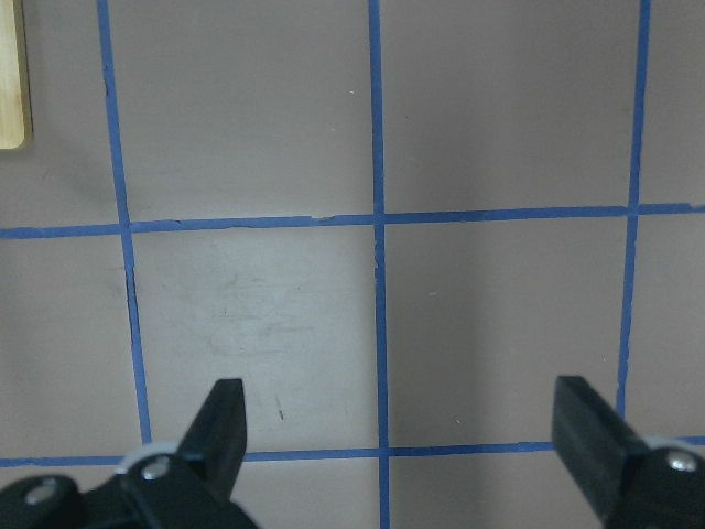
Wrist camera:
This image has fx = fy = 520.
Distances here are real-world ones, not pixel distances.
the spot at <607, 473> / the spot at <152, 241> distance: 456 millimeters
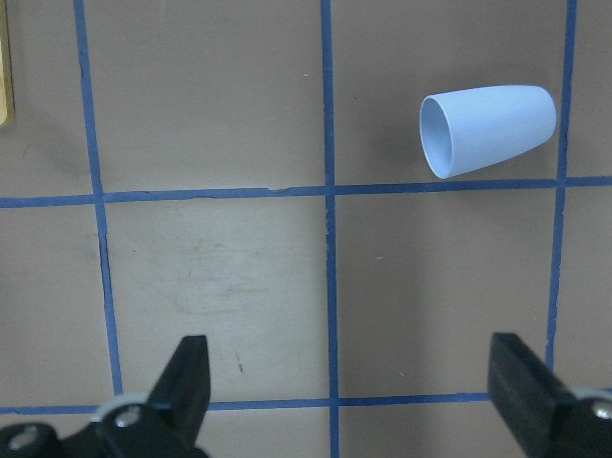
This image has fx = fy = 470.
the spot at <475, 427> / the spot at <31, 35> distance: 625 millimeters
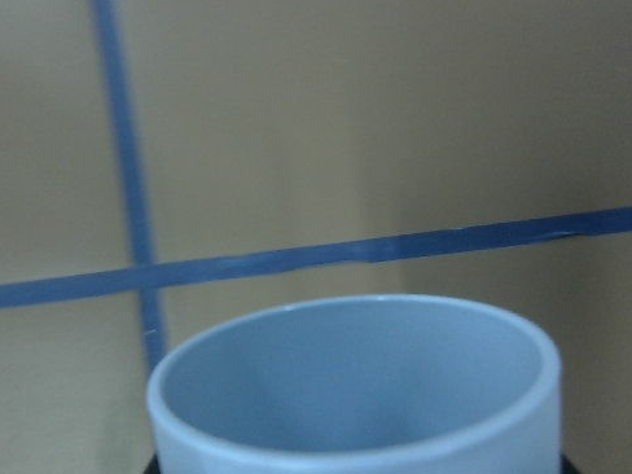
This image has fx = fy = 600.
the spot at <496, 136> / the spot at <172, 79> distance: 133 millimeters
